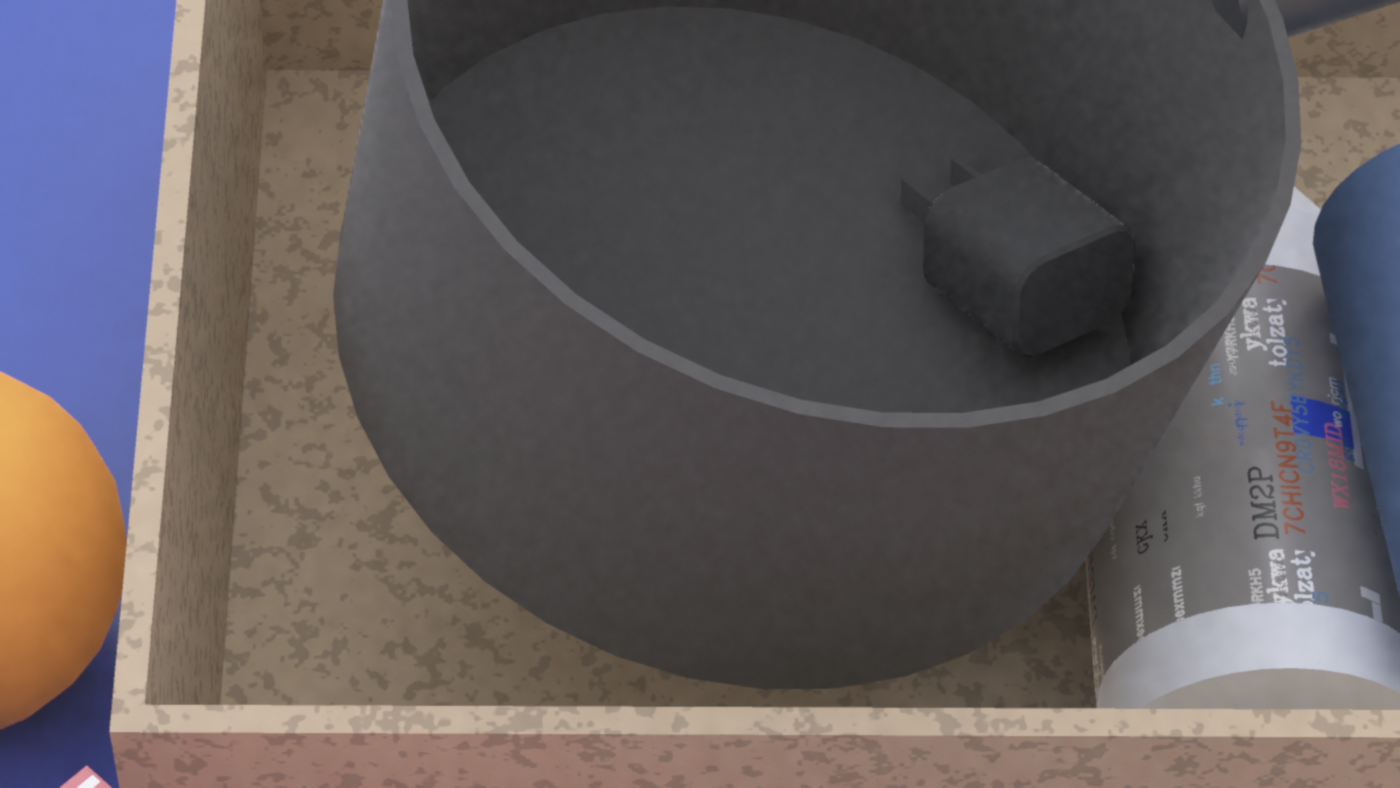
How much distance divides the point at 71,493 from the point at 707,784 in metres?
0.162

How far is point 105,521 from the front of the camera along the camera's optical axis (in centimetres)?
84.1

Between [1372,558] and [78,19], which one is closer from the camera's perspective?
[1372,558]

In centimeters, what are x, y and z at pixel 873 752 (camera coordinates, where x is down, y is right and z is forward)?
(6.3, 3.0, 73.5)

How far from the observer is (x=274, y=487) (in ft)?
2.964

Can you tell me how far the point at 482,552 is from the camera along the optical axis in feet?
2.589

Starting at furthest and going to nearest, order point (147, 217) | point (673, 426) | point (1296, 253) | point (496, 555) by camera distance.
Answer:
point (147, 217) → point (1296, 253) → point (496, 555) → point (673, 426)

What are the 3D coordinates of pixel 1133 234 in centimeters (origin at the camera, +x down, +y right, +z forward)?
(-3.2, 8.6, 83.2)

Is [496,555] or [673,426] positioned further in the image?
[496,555]

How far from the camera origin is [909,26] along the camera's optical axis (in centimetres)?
87.5

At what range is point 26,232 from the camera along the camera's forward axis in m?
0.948

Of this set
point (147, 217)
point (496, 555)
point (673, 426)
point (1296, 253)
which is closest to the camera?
point (673, 426)

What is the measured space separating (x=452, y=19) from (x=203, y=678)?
14.0 centimetres

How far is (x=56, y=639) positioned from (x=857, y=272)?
17.6cm

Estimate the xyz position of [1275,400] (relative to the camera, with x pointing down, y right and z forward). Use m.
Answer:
(0.001, 0.115, 0.840)

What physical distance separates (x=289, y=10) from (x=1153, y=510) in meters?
0.248

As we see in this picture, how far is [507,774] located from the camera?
740 mm

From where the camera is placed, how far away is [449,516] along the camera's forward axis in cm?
79.0

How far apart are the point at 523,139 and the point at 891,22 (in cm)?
8.4

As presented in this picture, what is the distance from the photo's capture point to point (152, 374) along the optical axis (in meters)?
0.775

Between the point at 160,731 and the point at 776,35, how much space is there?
0.753ft

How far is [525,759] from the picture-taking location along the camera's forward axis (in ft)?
2.416
